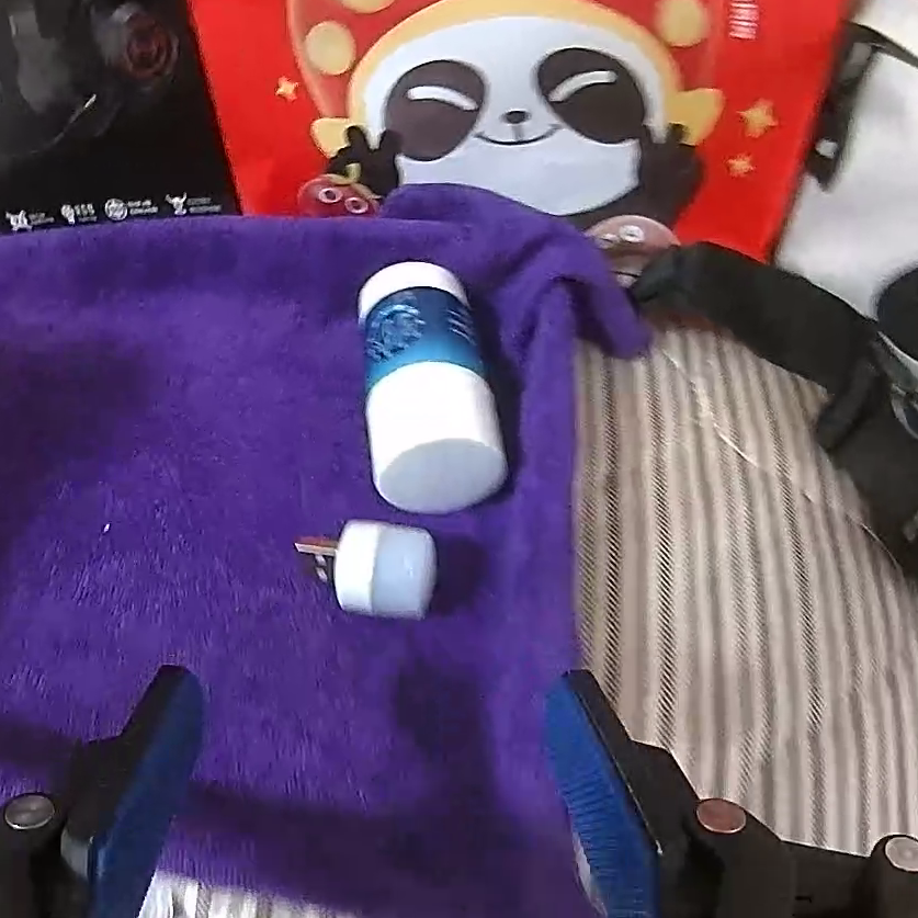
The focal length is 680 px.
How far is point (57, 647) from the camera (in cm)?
18.3
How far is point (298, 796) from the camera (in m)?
0.156
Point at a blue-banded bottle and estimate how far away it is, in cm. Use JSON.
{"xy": [429, 399], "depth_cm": 17.6}
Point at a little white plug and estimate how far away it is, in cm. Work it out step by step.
Pixel: (385, 569)
Edge pixels: (366, 521), (366, 615)
Apparent span = 615 - 521 = 94 px
True span: about 2.4 cm
Depth = focal length * true span / apparent span = 680 * 2.4 / 94 = 17.4 cm
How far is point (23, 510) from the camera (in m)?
0.211
